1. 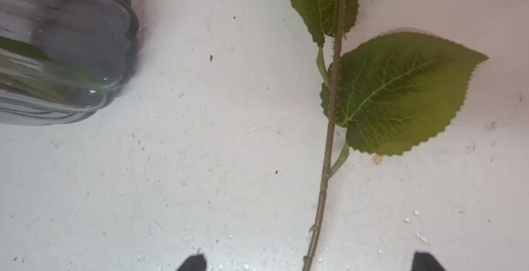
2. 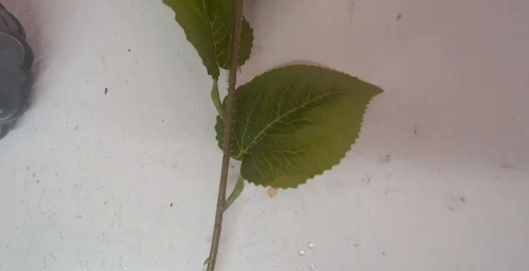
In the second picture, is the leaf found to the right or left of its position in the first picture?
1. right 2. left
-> 2. left
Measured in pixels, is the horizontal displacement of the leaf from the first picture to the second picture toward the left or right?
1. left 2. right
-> 1. left
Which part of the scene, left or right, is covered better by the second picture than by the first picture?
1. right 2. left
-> 1. right
